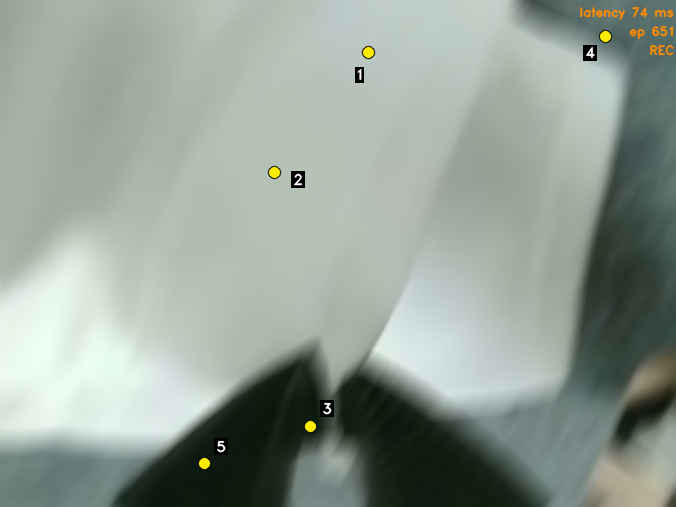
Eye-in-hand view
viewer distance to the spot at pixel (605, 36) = 14.8 centimeters.
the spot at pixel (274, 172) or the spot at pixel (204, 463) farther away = The spot at pixel (274, 172).
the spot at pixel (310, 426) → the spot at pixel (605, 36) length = 11.8 centimeters.
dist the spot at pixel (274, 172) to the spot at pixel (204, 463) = 6.7 centimeters.
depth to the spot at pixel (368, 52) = 13.1 centimeters.
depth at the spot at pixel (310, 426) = 11.8 centimeters.
